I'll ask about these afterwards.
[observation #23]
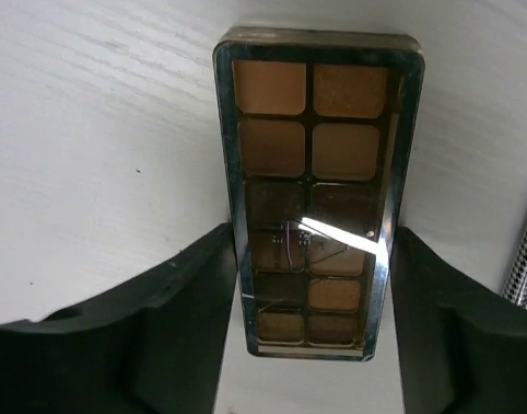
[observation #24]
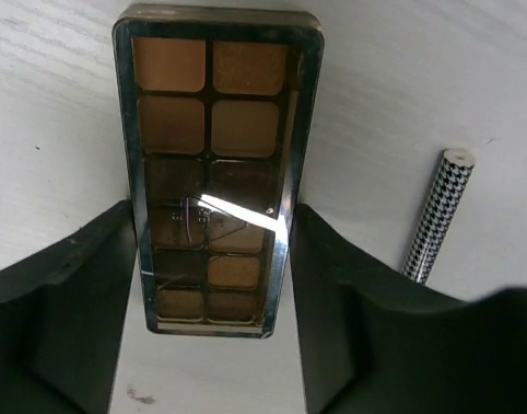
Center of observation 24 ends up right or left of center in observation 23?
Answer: Right
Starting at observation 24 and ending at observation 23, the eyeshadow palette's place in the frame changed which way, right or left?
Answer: Right
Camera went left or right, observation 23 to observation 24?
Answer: Right
